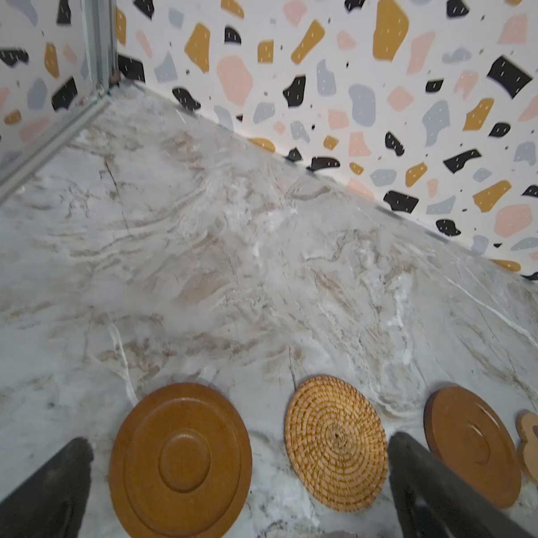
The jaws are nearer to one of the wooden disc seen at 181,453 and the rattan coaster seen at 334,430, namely the wooden disc.
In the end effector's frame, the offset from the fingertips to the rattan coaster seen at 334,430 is 9.0 cm to the right, 15.9 cm down and 13.1 cm forward.
